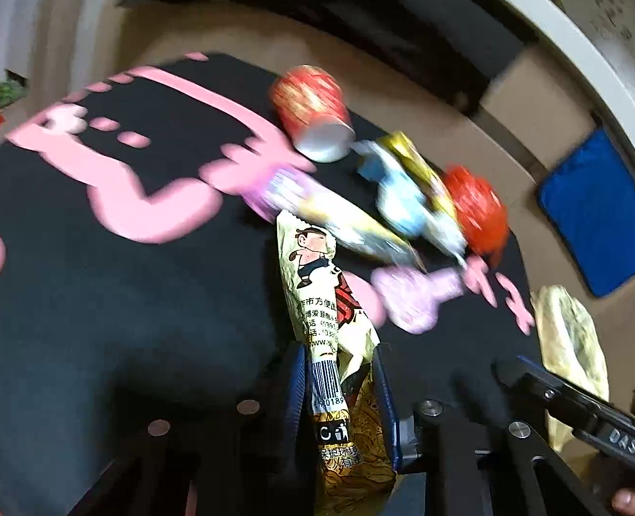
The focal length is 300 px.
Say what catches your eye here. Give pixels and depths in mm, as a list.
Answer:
- yellow wrapper (323, 313): 122 mm

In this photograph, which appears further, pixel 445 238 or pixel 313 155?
pixel 313 155

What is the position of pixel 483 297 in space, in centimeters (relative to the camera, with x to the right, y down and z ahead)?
(16.5, 3.8, 26.3)

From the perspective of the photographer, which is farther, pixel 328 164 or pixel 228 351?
pixel 328 164

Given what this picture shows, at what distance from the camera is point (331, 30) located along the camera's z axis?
1.085 ft

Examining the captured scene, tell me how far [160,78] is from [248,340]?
324 millimetres

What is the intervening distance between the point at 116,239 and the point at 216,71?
1.007 feet

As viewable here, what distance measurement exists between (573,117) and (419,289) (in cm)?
39.3

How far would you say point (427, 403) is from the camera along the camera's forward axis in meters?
0.08

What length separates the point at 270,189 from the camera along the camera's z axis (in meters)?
0.18

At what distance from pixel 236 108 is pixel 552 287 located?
50.5 cm

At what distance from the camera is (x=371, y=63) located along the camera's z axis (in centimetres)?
35.8

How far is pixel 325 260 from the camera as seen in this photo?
0.463 ft

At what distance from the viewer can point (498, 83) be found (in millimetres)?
312

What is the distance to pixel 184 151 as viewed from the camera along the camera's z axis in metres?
0.21

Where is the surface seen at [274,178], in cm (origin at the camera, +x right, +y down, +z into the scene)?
(-2.7, -5.0, 18.4)

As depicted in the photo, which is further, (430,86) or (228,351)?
(430,86)

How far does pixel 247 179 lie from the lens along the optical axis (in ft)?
0.74
